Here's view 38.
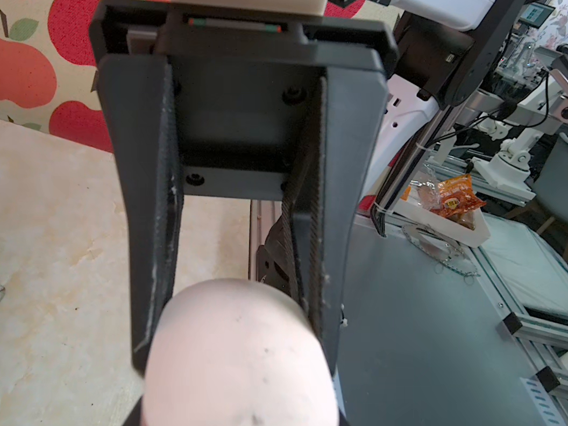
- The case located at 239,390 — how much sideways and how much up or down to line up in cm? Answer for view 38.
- It needs 0cm to the right and 3cm up.
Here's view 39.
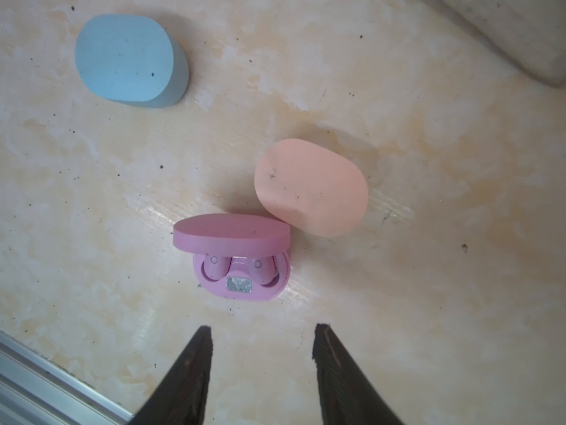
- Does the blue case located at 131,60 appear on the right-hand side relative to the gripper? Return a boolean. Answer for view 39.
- false
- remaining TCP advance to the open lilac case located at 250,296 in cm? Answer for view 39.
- The open lilac case located at 250,296 is 4cm ahead.
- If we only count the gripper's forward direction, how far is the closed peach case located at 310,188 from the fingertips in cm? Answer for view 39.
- Close to 5cm.
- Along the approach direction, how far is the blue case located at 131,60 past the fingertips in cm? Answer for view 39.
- I'd say 8cm.
